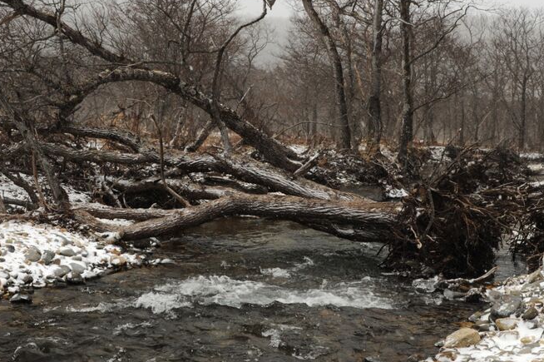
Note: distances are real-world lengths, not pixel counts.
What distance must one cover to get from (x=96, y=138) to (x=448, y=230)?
7073 millimetres

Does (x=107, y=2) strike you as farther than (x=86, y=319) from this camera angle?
Yes

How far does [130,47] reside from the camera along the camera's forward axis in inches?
966

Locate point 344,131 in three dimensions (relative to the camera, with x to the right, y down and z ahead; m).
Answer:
(2.55, -1.74, 20.96)

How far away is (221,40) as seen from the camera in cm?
2470

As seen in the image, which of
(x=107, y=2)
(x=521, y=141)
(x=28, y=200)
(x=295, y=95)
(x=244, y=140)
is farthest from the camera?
(x=295, y=95)

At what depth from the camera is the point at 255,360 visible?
5323 millimetres

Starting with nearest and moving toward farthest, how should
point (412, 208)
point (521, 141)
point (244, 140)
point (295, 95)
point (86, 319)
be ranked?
point (86, 319)
point (412, 208)
point (244, 140)
point (521, 141)
point (295, 95)

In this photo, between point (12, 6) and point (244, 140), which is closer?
point (12, 6)

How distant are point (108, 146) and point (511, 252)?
27.3 ft

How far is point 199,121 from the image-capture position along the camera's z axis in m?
27.2

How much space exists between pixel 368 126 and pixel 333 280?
15223 mm

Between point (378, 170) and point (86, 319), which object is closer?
point (86, 319)

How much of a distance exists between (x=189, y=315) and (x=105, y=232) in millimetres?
3202

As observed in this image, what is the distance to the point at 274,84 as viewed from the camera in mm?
48410

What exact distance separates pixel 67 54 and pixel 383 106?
70.7 feet

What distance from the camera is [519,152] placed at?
3204 cm

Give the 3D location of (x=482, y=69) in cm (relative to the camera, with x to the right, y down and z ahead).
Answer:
(1506, -796, 4241)

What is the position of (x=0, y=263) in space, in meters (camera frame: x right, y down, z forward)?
(-3.18, 0.97, 7.39)

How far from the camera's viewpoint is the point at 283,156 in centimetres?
1341

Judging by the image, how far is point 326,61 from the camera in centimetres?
3451

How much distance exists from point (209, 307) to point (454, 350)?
2730mm

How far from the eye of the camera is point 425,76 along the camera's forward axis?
107 ft
